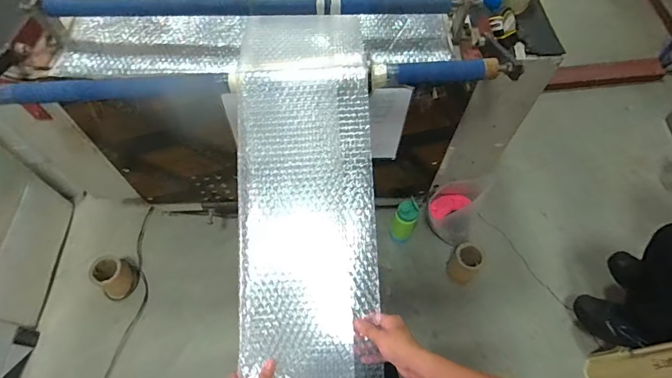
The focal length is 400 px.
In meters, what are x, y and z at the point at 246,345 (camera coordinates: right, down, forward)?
(-0.136, 0.239, 0.606)

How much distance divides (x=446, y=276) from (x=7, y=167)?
1.412 metres

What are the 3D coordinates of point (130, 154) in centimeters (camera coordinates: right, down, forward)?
(-57.0, -9.5, 109.6)

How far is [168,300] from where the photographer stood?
51.48 inches

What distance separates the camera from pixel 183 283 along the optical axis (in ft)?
4.310

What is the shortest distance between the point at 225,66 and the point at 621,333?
128.4 cm

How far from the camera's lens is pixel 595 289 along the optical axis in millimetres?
1361

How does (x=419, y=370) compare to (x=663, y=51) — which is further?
(x=663, y=51)

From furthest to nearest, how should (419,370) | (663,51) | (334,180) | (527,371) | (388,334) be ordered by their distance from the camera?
(663,51)
(527,371)
(334,180)
(388,334)
(419,370)

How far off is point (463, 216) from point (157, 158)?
3.289ft

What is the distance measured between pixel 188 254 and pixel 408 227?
2.494 feet

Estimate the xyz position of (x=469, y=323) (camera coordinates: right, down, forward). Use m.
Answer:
(0.436, 0.440, 1.292)

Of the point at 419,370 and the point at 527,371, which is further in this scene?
the point at 527,371

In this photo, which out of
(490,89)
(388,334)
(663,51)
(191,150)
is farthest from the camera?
(663,51)

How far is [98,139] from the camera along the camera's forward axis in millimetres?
1026

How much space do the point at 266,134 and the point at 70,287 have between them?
115.4cm

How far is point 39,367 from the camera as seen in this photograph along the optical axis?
1.221 meters

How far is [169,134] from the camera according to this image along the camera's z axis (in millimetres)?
1037

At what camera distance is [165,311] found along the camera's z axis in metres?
1.297

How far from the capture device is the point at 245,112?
2.198 feet

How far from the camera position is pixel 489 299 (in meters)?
1.316

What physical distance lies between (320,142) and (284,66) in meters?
0.155

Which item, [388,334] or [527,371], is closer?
[388,334]
